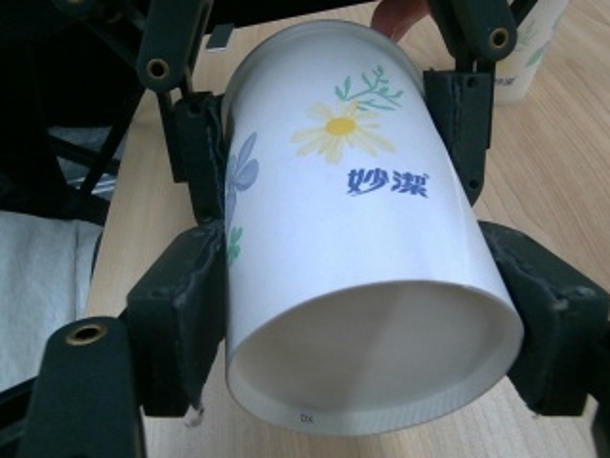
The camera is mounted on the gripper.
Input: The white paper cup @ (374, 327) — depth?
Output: Approx. 0.069m.
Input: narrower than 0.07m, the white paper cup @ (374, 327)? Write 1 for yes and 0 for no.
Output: 1
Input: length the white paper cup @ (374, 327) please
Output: Approx. 0.092m.
